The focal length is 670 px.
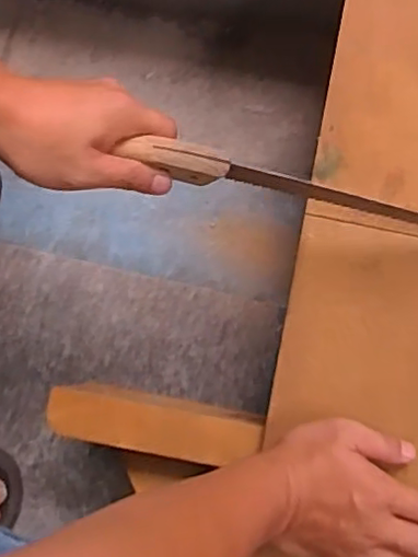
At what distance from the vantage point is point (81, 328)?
0.80 m

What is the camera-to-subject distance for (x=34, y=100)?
466mm

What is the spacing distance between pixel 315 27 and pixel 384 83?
9.48 inches

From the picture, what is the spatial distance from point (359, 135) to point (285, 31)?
28.0 cm

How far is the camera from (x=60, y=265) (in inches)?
31.84

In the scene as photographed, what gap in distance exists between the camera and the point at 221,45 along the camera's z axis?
817 millimetres

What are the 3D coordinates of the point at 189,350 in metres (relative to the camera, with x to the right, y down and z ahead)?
(-0.018, 0.078, 0.780)

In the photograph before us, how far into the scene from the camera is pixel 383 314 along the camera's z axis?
1.857 ft

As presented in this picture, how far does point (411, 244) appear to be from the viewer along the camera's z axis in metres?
0.57

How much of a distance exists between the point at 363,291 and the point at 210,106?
0.36 metres

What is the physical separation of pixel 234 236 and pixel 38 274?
0.750ft

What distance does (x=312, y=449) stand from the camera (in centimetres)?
52.5

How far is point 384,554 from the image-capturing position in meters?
0.53

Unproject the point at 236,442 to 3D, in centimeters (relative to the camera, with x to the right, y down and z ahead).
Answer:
(2.6, 13.4, 58.4)

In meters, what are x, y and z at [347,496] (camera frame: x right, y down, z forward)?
(0.105, 0.160, 0.515)

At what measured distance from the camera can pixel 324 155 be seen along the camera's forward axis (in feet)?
1.91

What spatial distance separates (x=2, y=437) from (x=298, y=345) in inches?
15.12

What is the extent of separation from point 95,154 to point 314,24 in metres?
0.43
